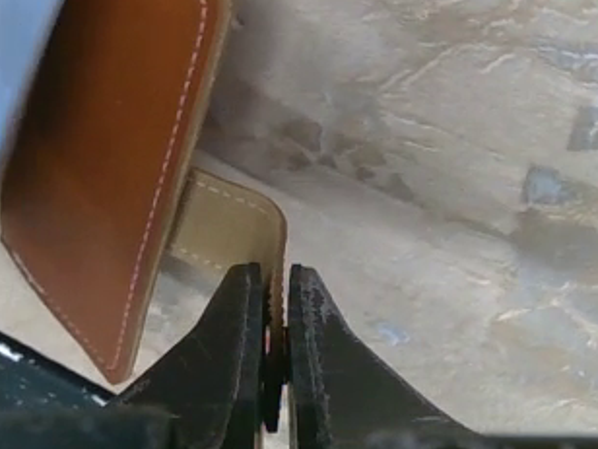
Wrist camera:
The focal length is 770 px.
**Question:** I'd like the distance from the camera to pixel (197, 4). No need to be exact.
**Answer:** 13 cm.

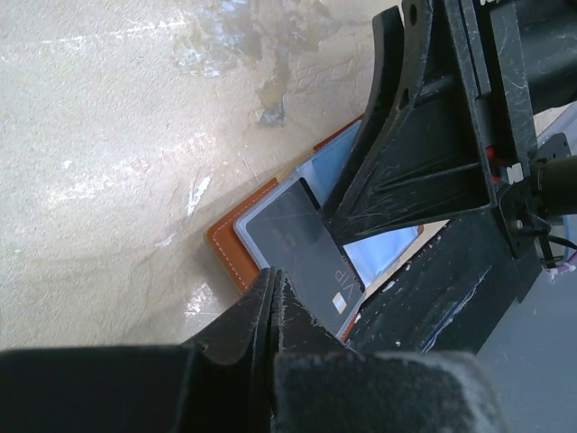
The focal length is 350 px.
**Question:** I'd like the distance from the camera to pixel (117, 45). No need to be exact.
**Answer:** 17 cm.

